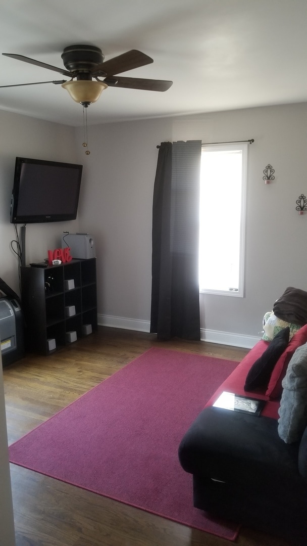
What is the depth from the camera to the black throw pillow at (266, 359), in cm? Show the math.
Edge pixels: (286, 327), (254, 392)
Physical span parallel to the image plane ~ 43.8 cm
Span in the image = sqrt((286 - 254)**2 + (392 - 327)**2) = 72 px
Focal length ~ 400 px
Distance = focal length * physical span / span in the image = 400 * 43.8 / 72 = 243.3 cm
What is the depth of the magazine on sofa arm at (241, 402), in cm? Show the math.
Edge pixels: (217, 398), (262, 409)
Physical span parallel to the image plane ~ 26.8 cm
Span in the image = sqrt((262 - 217)**2 + (409 - 398)**2) = 46 px
Distance = focal length * physical span / span in the image = 400 * 26.8 / 46 = 233.0 cm
